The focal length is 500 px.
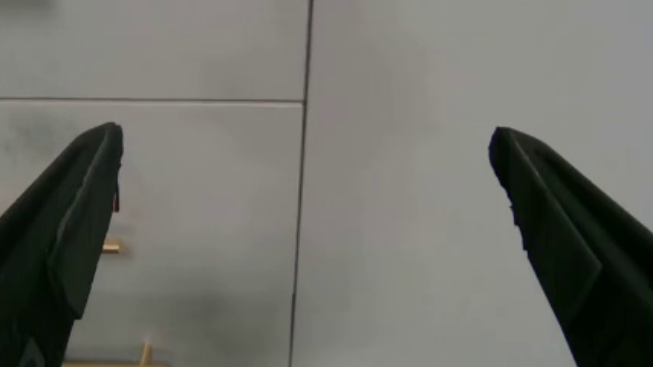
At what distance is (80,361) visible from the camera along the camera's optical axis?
546 mm

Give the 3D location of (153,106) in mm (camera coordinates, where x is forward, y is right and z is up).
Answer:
(283, -102, 45)

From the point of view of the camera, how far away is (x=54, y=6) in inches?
9.05

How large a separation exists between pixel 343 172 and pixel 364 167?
0.01 metres

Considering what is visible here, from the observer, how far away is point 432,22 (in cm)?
26.1

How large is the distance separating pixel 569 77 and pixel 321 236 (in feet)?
0.67

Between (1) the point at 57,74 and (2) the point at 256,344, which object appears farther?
(2) the point at 256,344

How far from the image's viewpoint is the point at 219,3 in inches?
9.42

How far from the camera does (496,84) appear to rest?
0.30 metres

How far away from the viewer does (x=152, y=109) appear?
0.931ft

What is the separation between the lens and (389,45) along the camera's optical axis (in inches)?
10.61

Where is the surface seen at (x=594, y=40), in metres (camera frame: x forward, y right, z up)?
(0.280, 0.143, 0.077)

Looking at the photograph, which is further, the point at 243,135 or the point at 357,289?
the point at 357,289

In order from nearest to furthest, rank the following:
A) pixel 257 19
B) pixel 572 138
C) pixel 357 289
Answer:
1. pixel 257 19
2. pixel 572 138
3. pixel 357 289

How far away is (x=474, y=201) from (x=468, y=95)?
0.11m

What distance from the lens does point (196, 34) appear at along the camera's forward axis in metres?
0.25

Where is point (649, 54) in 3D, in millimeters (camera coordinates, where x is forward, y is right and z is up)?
(291, 177, 72)

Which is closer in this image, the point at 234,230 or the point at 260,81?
the point at 260,81

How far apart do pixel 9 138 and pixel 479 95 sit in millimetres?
288

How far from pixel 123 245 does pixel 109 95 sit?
0.507 feet

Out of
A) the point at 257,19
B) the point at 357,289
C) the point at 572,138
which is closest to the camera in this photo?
the point at 257,19

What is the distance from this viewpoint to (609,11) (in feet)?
0.87

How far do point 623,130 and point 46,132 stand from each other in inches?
14.29
